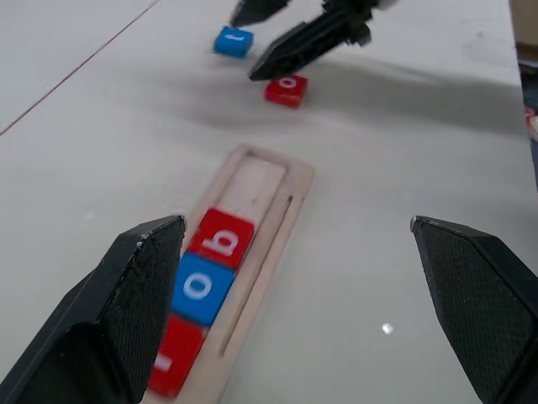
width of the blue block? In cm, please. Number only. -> 3.1
